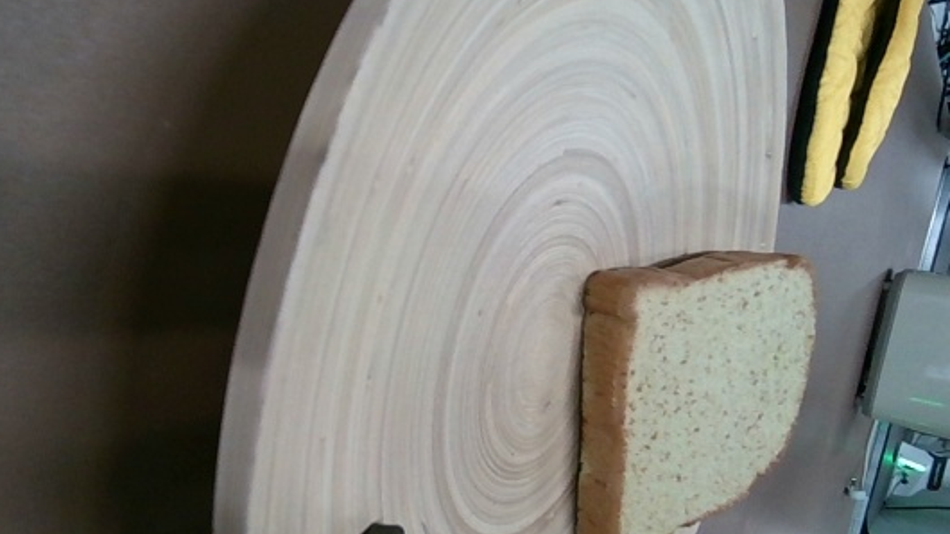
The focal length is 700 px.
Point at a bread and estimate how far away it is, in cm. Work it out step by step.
Pixel: (701, 404)
Opposite edges: (690, 523), (701, 253)
Apparent size = √((701 − 690)² + (523 − 253)²) = 270 px
Real size ≈ 10.6 cm
Distance = focal length × real size / apparent size = 700 × 10.6 / 270 = 27.5 cm
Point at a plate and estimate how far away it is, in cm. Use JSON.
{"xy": [520, 190], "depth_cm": 18.2}
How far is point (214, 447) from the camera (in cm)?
14.4
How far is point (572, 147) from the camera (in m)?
0.196
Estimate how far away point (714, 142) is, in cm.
25.5
